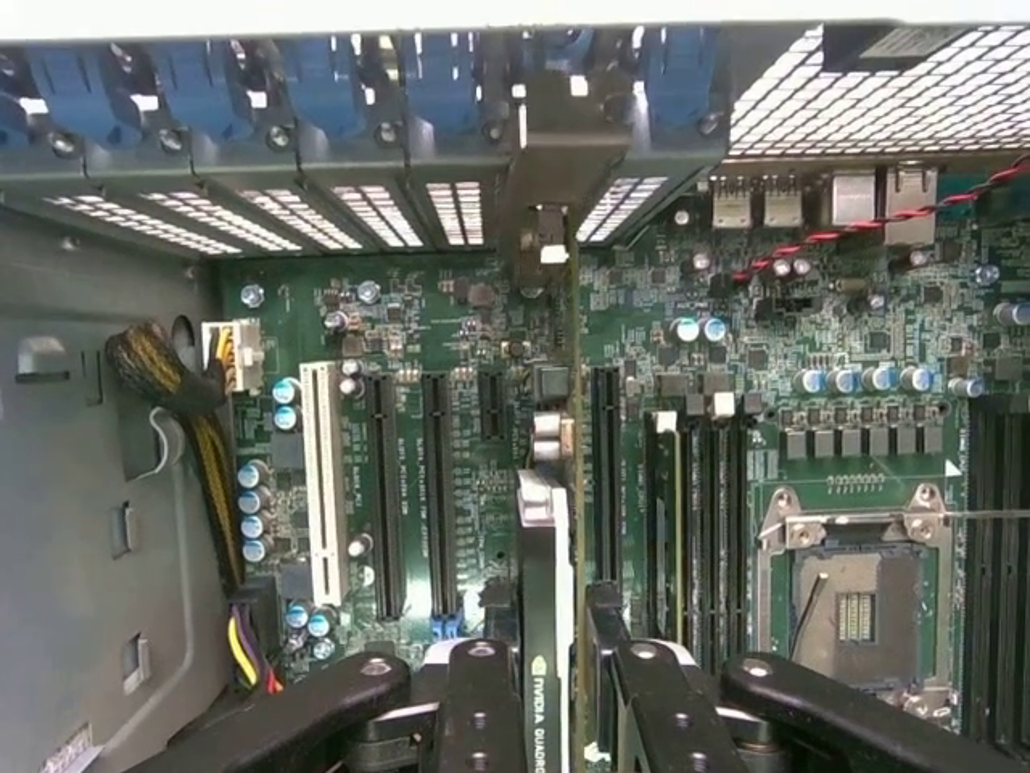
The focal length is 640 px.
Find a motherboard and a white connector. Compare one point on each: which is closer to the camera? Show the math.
Motherboard: at (774, 425), depth ≈ 23.7 cm
White connector: at (245, 377), depth ≈ 21.2 cm
Compare the depths: 21.2 < 23.7
Closer: white connector
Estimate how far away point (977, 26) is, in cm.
8.5
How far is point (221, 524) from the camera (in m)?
0.224
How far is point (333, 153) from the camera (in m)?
0.120
